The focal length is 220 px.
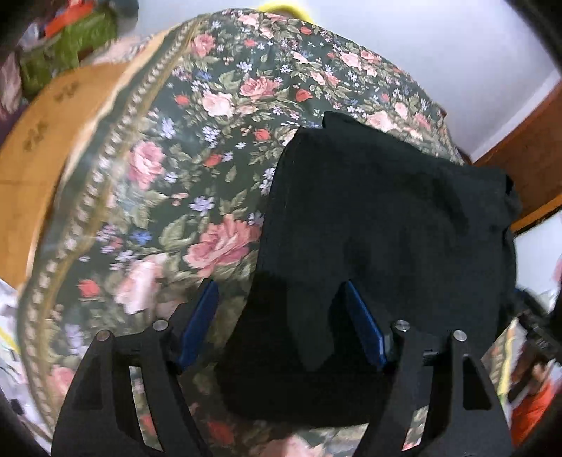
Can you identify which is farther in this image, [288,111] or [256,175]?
[288,111]

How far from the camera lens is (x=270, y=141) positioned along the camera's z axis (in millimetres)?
209

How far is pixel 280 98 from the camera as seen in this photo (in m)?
0.284

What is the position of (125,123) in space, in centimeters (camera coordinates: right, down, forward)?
(-19.8, -13.0, 19.6)

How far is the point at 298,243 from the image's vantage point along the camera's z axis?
5.09 inches

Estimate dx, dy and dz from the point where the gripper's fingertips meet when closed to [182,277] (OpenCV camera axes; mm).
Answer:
(-71, 2, 11)

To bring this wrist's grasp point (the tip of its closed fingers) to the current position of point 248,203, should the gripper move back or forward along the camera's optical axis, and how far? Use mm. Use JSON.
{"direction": "forward", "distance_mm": 46}

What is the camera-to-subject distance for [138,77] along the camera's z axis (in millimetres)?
219

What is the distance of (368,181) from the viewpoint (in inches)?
5.96

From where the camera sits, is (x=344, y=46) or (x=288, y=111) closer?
(x=288, y=111)

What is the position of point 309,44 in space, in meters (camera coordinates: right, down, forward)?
(0.062, -0.405, 0.352)

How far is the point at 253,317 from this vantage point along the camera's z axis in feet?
0.370

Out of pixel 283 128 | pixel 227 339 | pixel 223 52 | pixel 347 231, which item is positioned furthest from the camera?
pixel 223 52

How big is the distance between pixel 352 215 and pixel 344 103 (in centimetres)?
27.5

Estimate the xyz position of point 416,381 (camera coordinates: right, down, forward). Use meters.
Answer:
(0.040, 0.046, 0.042)

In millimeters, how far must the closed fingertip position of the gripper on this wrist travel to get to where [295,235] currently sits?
31

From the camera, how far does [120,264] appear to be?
0.149 metres

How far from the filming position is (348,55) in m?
0.386

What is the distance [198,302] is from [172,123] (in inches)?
9.57

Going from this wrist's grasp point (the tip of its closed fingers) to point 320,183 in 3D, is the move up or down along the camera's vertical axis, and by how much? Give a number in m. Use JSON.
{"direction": "up", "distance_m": 0.065}

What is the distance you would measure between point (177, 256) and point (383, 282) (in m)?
0.151

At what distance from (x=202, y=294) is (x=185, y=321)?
0.071 ft

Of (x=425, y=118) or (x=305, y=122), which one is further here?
(x=425, y=118)

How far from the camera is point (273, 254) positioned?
0.126 meters

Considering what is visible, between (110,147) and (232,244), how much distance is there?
198mm

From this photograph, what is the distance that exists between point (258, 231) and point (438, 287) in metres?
0.138

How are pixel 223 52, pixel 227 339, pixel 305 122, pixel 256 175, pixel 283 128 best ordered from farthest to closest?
pixel 223 52 > pixel 305 122 > pixel 283 128 > pixel 256 175 > pixel 227 339
